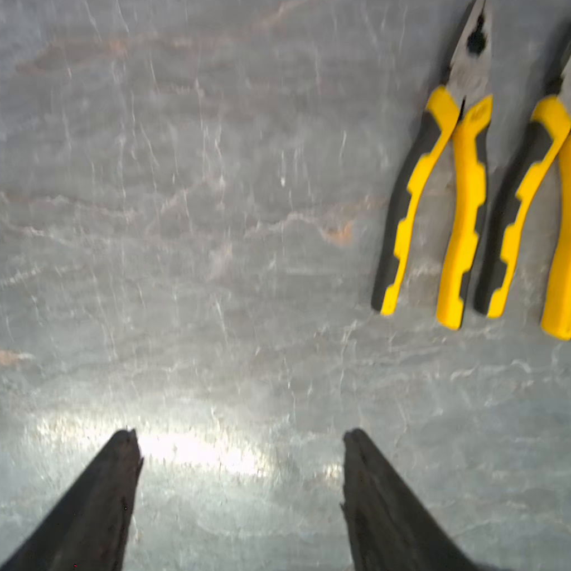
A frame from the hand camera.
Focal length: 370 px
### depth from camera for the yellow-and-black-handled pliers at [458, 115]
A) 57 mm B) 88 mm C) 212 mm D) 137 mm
C) 212 mm

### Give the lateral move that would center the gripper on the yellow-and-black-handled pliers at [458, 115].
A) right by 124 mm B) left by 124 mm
A) right by 124 mm

